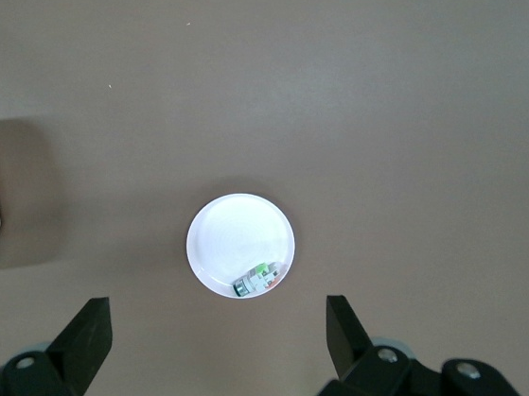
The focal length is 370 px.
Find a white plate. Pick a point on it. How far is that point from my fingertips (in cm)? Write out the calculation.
Where the fingertips would meet: pixel (218, 303), depth ~ 16.4 cm
White plate: pixel (238, 232), depth ~ 63.4 cm
Forward = object depth - fingertip depth = 63.4 - 16.4 = 47.0 cm
Right of the fingertips ~ 0.4 cm
Down from the fingertips ~ 4.8 cm
Distance = sqrt(forward**2 + right**2 + down**2) = sqrt(47.0**2 + 0.4**2 + 4.8**2) = 47.2 cm
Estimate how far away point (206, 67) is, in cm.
61.0
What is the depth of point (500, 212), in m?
0.64
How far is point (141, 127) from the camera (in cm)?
61.9
